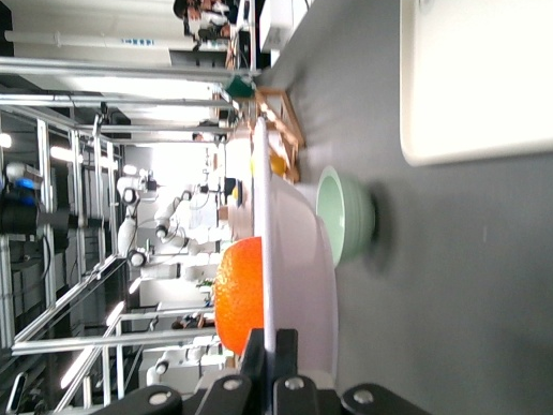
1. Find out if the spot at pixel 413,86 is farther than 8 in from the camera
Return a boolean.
true
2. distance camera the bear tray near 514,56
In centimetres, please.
29.2
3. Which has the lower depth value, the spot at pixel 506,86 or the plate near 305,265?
plate near 305,265
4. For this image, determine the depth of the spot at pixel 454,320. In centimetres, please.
37.7
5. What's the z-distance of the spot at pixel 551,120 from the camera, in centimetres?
26.0
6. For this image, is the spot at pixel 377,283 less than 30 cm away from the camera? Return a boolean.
false
